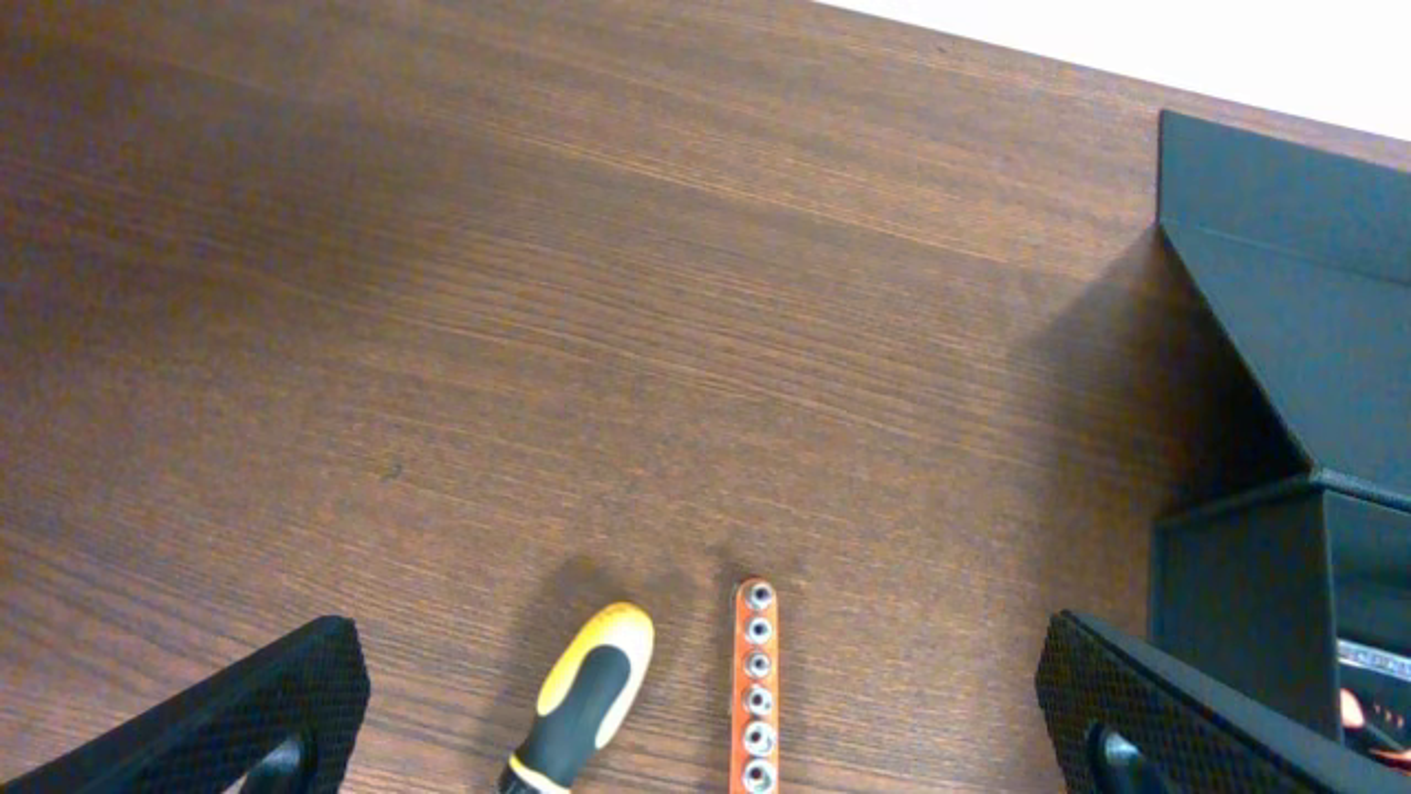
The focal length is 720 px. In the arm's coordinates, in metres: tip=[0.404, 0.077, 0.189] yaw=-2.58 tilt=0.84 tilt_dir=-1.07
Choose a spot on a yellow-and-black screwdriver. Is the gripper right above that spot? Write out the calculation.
Yellow-and-black screwdriver: pixel (589, 687)
Spot straight below the gripper: (669, 672)
Offset right in the picture ≈ -0.028 m
Offset up in the picture ≈ -0.006 m
Picture right, in the arm's axes = (cos(yaw), sin(yaw)) = (cos(-2.58), sin(-2.58)) = (-0.846, -0.533)
Picture up, in the arm's axes = (-sin(yaw), cos(yaw)) = (0.533, -0.846)
Move = offset right * picture right + offset up * picture up = -0.028 * (-0.846, -0.533) + (-0.006) * (0.533, -0.846) = (0.020, 0.020) m
Target = tip + move = (0.404, 0.077) + (0.020, 0.020) = (0.424, 0.097) m
Distance to move = sqrt(0.020^2 + 0.020^2) = 0.028 m
Lined up (within 0.02 m)? 0.028 >= 0.02, so no
